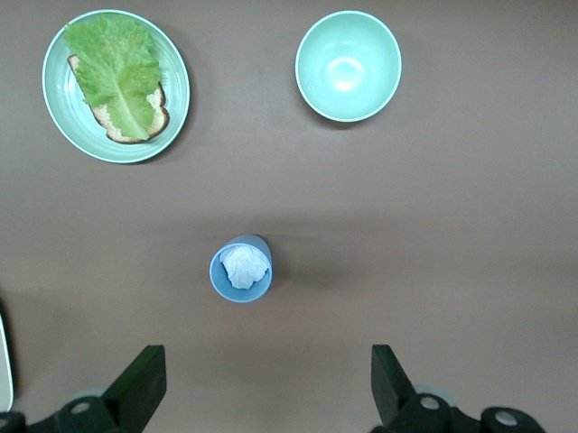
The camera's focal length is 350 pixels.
How far into the scene is the green plate, counting from the camera (millimeters)? Answer: 486 millimeters
Checking: how far is the surface at column 132, row 45 from my camera right now (millimeters)? Answer: 457 millimeters
Do you have the pale green bowl in sight? (Y/N) Answer: Y
